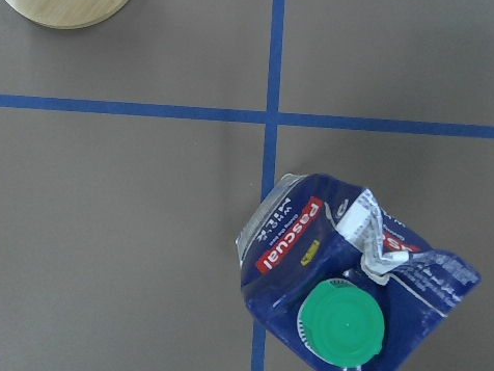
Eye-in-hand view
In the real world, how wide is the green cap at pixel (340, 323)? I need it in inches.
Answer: 1.3 in.
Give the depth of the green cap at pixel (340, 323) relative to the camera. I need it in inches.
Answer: 7.3 in.
